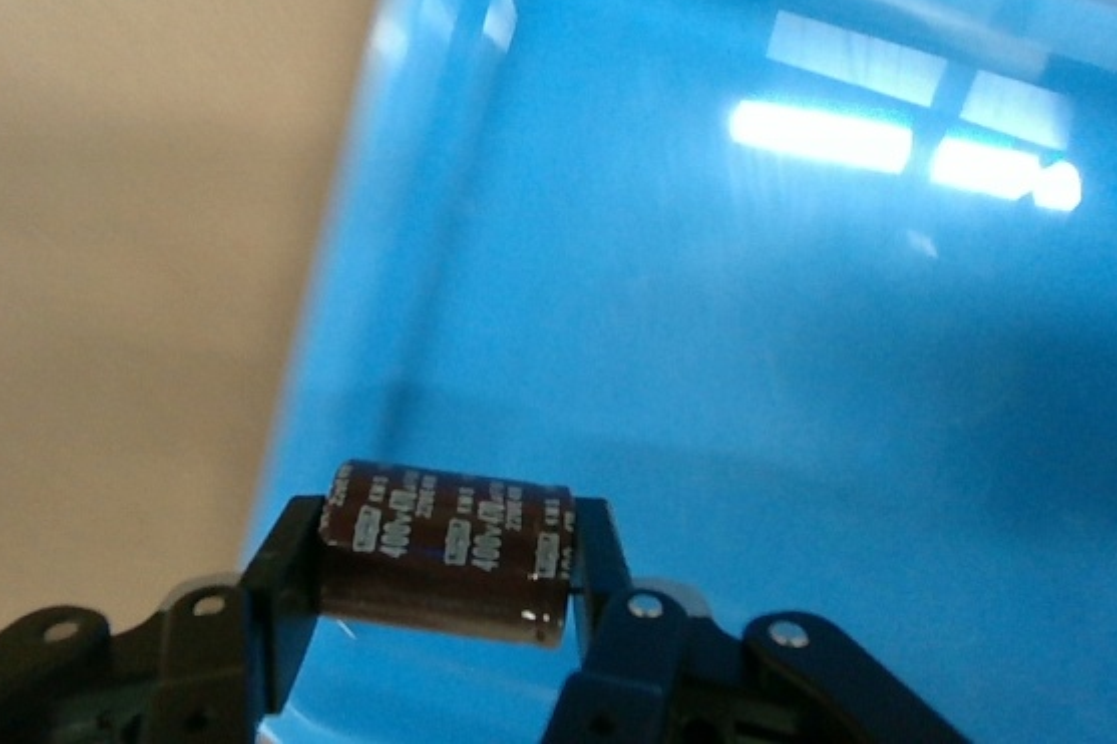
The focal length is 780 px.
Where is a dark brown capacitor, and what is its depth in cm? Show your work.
Location: (430, 548)
Opposite edges: (320, 535), (569, 568)
Size in the image = sqrt((569 - 320)^2 + (568 - 535)^2) = 251 px
Real size ≈ 4.4 cm
Distance = focal length * real size / size in the image = 780 * 4.4 / 251 = 13.7 cm
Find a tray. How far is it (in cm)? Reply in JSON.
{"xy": [726, 233], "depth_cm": 22.0}
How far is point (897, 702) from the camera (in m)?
0.093
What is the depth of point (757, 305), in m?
0.223
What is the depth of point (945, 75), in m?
0.210
